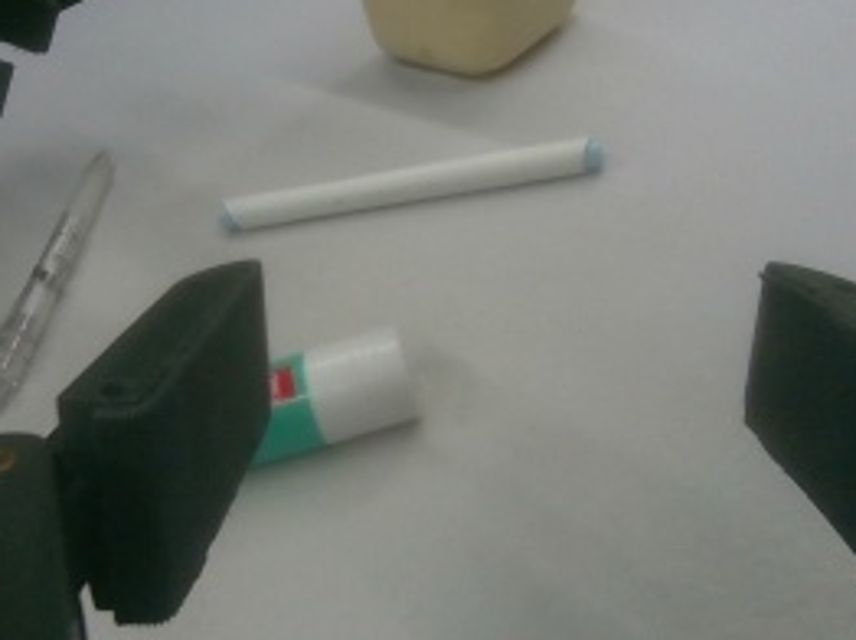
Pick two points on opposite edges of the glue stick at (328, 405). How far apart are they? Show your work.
Real span ≈ 2.5 cm
Endpoints: (312, 351), (340, 442)
Apparent span = √((340 - 312)² + (442 - 351)²) = 95 px
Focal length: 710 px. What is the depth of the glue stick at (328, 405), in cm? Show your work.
Depth = focal length × real span / apparent span = 710 × 2.5 / 95 = 18.7 cm
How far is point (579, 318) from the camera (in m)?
0.212
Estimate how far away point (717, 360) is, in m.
0.192
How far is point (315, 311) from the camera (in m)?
0.235
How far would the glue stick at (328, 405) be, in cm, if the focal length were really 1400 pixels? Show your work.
Depth = focal length × real span / apparent span = 1400 × 2.5 / 95 = 36.8 cm
